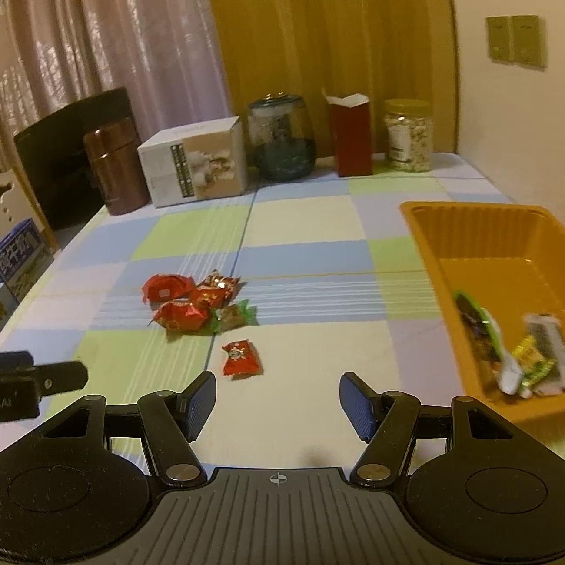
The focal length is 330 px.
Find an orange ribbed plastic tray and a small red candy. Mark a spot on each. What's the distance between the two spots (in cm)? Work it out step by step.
Orange ribbed plastic tray: pixel (511, 256), depth: about 33.6 cm
Small red candy: pixel (240, 361), depth: about 28.3 cm
Offset in the image plane: about 35.1 cm
Depth offset = 33.6 - 28.3 = 5.3 cm
Distance = sqrt(offset in the image plane^2 + depth offset^2) = sqrt(35.1^2 + 5.3^2) = 35.5 cm
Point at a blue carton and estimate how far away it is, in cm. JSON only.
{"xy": [21, 257], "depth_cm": 76.4}
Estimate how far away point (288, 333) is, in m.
0.316
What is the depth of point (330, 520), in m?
0.045
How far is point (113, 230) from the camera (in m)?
0.576
